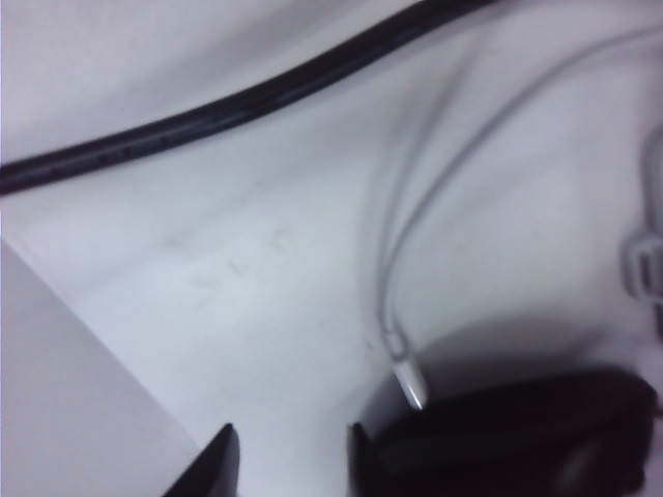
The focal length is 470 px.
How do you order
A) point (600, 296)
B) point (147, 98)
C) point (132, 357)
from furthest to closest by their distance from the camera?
1. point (600, 296)
2. point (132, 357)
3. point (147, 98)

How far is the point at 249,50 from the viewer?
0.11 metres

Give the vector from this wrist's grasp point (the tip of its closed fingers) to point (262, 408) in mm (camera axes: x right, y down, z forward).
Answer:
(-15, 14, 55)

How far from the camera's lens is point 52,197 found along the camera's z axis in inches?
4.43

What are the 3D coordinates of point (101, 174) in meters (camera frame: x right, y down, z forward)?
(-0.056, -0.017, 0.113)

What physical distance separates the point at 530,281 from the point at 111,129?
0.424ft

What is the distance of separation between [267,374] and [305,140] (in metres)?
0.07

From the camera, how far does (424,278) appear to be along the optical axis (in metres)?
0.14

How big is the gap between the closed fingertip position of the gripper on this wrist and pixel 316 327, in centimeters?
4.9

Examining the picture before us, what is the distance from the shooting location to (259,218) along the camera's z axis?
0.13 m

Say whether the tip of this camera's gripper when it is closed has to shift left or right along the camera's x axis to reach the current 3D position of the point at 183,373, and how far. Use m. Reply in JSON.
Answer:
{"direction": "left", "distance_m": 0.036}

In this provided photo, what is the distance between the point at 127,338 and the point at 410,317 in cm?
8.3

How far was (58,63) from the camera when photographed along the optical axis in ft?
0.34

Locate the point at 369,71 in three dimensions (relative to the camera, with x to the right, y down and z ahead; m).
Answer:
(0.008, -0.043, 0.117)

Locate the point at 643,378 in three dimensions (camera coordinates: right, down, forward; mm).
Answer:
(119, 51, 183)

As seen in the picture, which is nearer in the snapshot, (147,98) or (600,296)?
(147,98)

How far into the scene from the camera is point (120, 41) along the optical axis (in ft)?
0.34

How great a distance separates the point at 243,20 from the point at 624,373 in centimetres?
16.9

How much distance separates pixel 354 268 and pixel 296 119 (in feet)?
0.15

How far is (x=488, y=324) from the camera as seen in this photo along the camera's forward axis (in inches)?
6.18

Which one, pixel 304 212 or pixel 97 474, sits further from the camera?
pixel 97 474

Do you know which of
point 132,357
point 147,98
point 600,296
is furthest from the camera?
point 600,296

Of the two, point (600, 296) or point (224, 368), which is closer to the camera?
point (224, 368)

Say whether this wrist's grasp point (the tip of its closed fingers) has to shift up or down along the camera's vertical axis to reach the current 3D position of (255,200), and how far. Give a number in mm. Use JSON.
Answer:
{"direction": "up", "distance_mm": 49}

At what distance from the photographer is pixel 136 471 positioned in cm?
15.3

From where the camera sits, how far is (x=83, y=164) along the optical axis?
11.0cm

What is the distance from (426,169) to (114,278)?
3.48 inches
